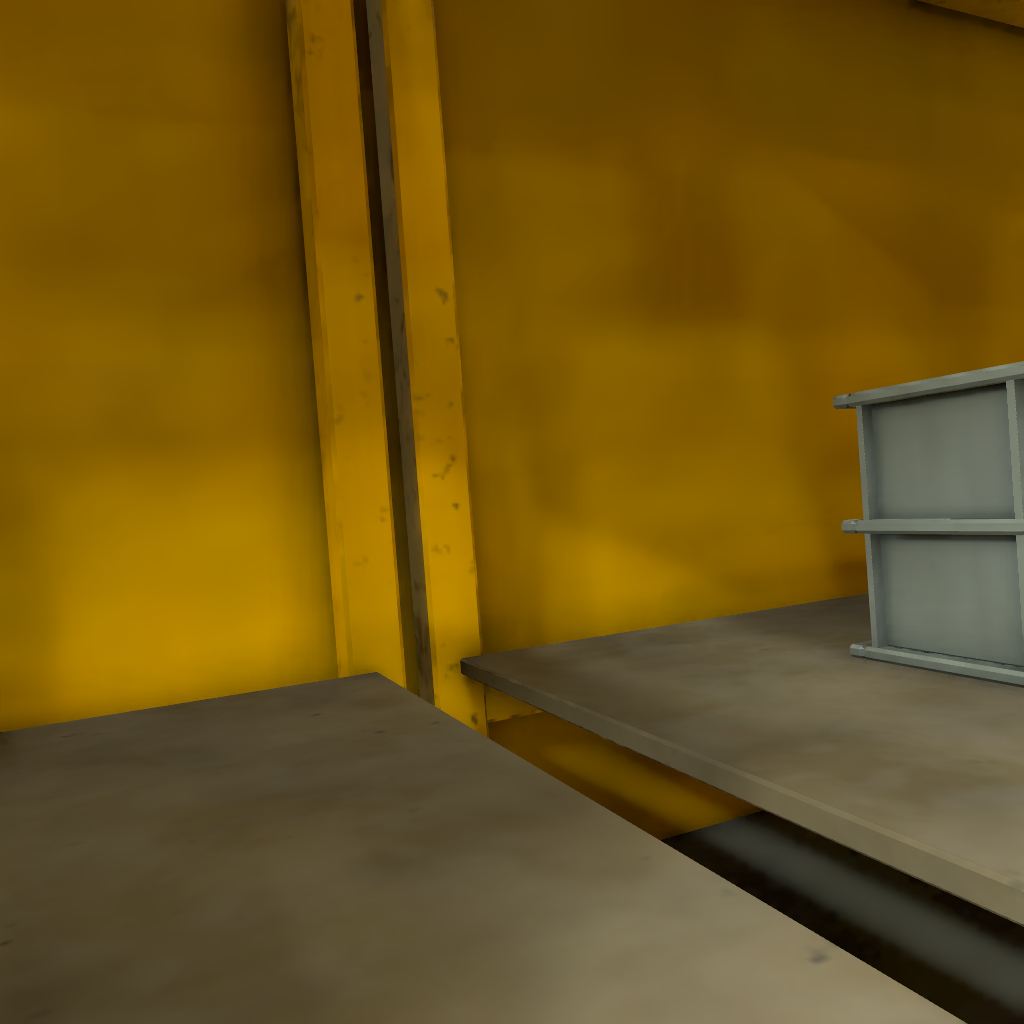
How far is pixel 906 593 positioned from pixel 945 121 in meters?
0.682

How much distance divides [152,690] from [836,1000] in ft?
1.637

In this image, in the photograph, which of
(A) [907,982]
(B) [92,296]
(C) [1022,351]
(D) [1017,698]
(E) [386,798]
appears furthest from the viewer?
(C) [1022,351]

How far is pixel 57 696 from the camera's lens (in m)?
0.541

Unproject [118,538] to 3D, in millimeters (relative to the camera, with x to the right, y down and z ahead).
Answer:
(-265, 18, 557)

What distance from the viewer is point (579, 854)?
259mm

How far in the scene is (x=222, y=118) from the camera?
1.933 feet

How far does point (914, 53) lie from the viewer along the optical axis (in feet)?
2.903

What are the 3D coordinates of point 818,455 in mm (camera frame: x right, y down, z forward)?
(303, -56, 819)

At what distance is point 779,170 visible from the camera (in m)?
0.804

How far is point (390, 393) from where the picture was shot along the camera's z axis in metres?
0.638

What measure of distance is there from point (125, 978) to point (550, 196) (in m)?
0.636

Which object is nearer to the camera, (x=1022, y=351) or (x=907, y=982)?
(x=907, y=982)

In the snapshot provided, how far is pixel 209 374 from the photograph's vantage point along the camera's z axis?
0.583m

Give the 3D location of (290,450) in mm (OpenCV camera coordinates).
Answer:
(-162, -45, 605)

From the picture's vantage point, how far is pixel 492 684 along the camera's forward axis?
21.46 inches

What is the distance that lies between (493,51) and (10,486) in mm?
496

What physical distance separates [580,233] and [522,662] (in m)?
0.375

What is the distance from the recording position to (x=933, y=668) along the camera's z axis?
454mm

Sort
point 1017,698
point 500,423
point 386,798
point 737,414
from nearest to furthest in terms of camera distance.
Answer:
point 386,798
point 1017,698
point 500,423
point 737,414

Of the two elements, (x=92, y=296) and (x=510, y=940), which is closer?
(x=510, y=940)

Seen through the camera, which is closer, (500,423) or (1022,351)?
(500,423)

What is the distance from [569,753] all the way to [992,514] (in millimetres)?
393
